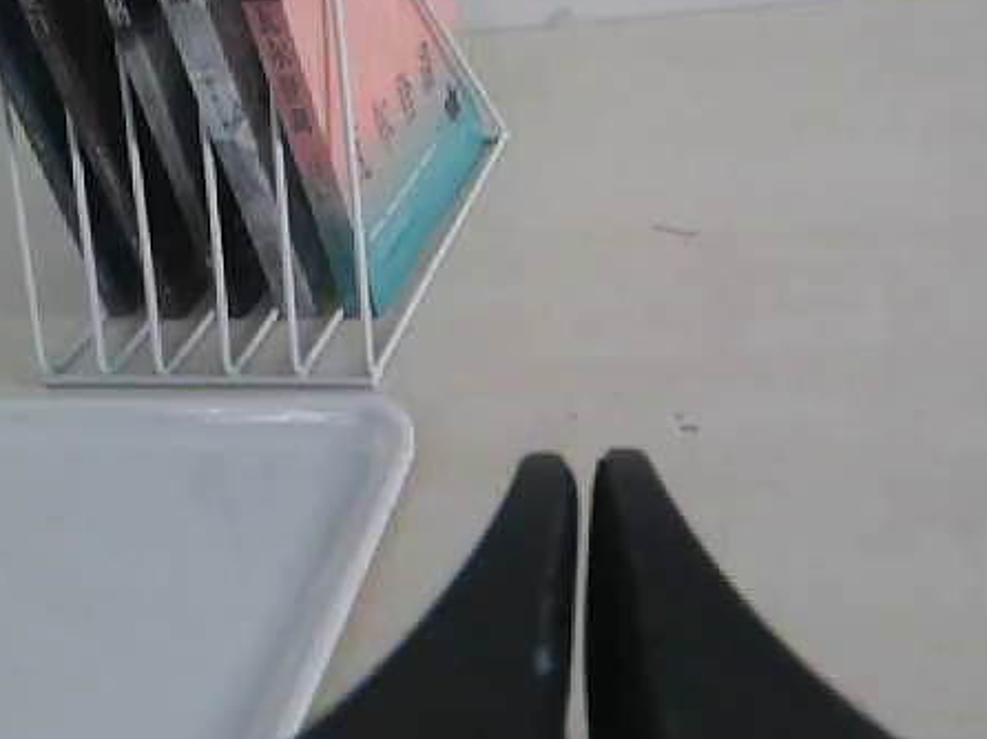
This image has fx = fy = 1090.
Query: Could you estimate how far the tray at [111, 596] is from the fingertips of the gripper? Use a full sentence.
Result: The tray at [111, 596] is located 31 cm from the end effector's fingertips.
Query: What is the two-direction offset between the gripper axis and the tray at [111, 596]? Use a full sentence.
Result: In the gripper frame, pointing the fingers straight at the tray at [111, 596] calls for a shift of 16 cm to the left and 17 cm down.
